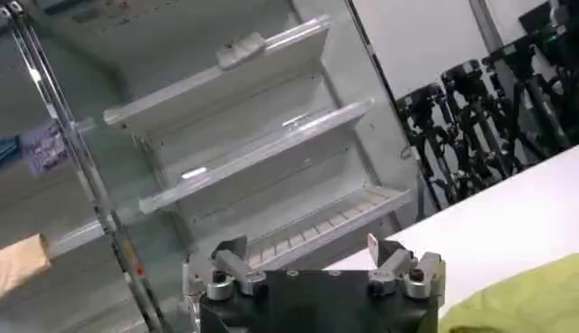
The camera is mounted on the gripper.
Is it the case that the spot at pixel 443,83 lies farther from the camera than the spot at pixel 165,71? -> no
Compute the depth of the spot at pixel 330,14 in camera coordinates. Report lengths in centimeters. Round it. -> approximately 111 centimeters
Estimate the distance from the camera to the spot at pixel 130,90. Report lengths in centimeters. Round it. -> approximately 142 centimeters
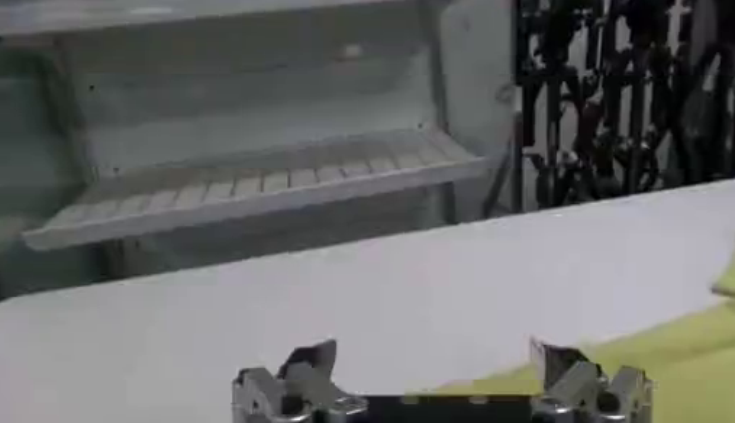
Is it the case that the spot at pixel 276,180 lies farther from the camera than the spot at pixel 251,249? -> no
Compute the depth of the spot at pixel 400,280 in camera coordinates. Report lengths in centimeters. Round it. -> approximately 45 centimeters
Estimate the distance from the camera to the spot at pixel 461,42. Report lengths in centimeters. Round it. -> approximately 129 centimeters
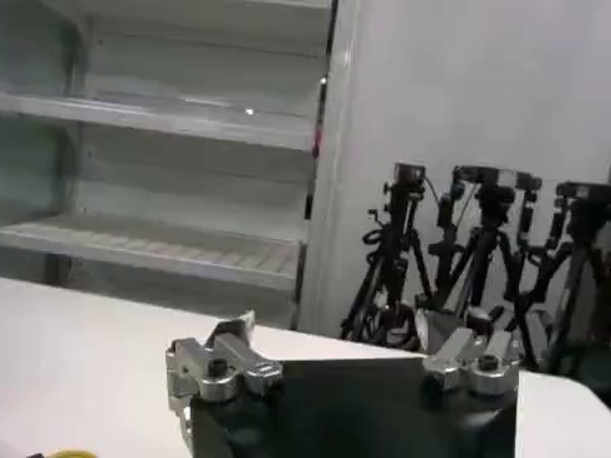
Is it the case that the spot at pixel 47,178 lies farther from the camera than the spot at pixel 69,386? -> yes
Compute the depth of the spot at pixel 350,127 in camera coordinates. Report lengths in centimeters. Round it. -> approximately 153 centimeters
Estimate the distance from the camera to the spot at pixel 356,26. Report lengths in centimeters. Round it. -> approximately 145 centimeters
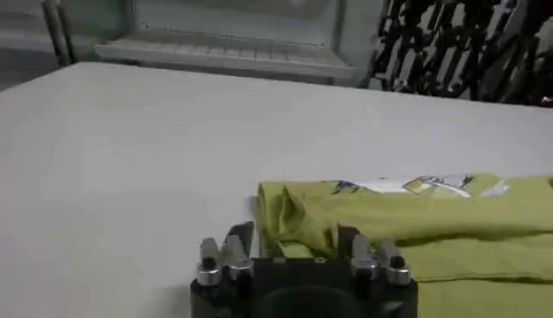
Is it the case that the spot at pixel 404,25 lies farther from the camera than the spot at pixel 306,253? -> yes
Compute the depth of the spot at pixel 459,54 in camera coordinates. Report lengths in centimeters. Round it. -> approximately 123 centimeters
Estimate the distance from the camera to the spot at pixel 381,214. Report lengths in centimeters. Round it. -> approximately 25 centimeters
